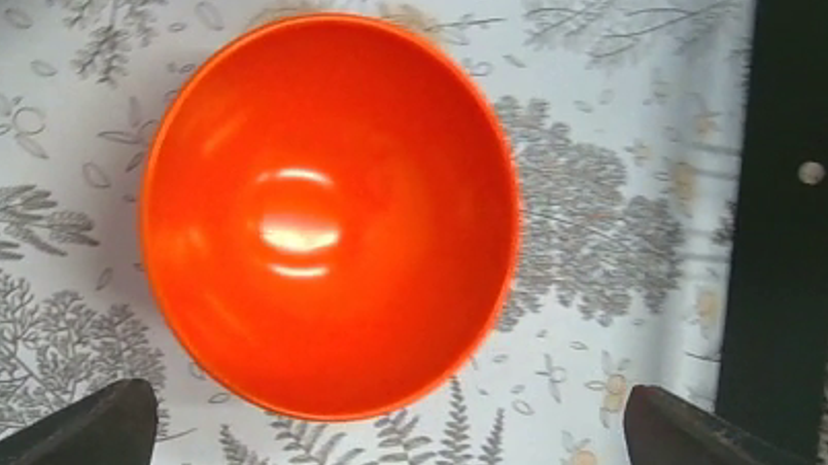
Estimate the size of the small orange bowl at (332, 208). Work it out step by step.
True size ≈ 11.0 cm
Edges: (330, 15), (330, 418)
Size in pixels = 418 − 15 = 403 px
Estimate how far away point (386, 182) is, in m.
0.253
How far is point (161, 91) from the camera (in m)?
0.252
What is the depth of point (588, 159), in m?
0.325
